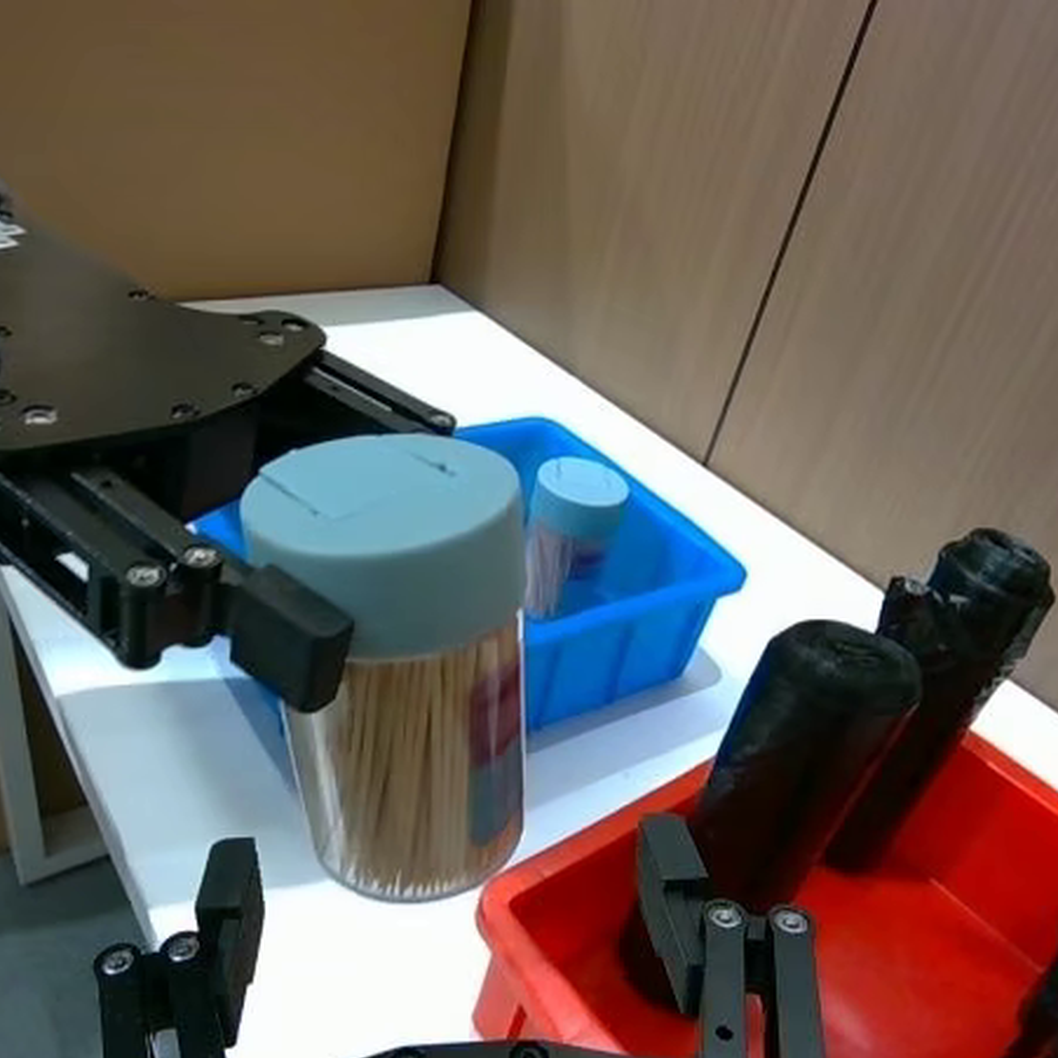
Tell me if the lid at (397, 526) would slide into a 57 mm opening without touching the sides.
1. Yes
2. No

1. Yes

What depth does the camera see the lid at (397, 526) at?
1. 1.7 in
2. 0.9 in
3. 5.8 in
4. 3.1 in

3. 5.8 in

